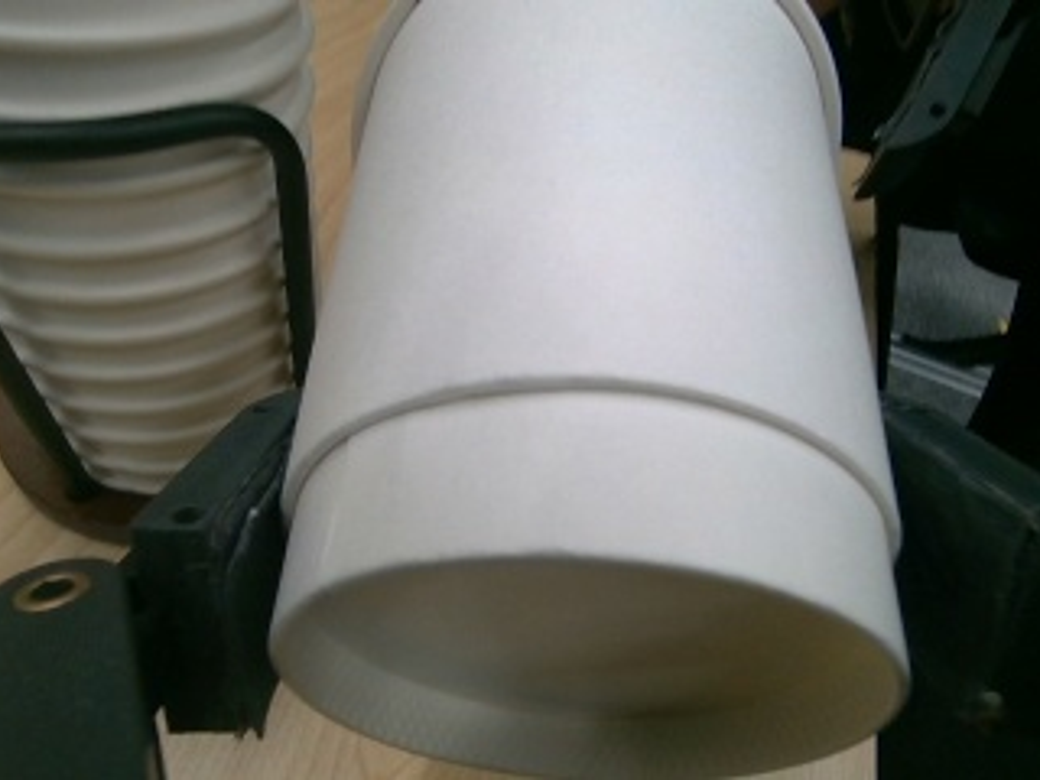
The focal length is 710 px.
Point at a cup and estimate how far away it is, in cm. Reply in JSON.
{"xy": [580, 326], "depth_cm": 5.9}
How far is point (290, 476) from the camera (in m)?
0.07
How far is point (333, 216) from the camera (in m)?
0.31
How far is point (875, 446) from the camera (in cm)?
6.6
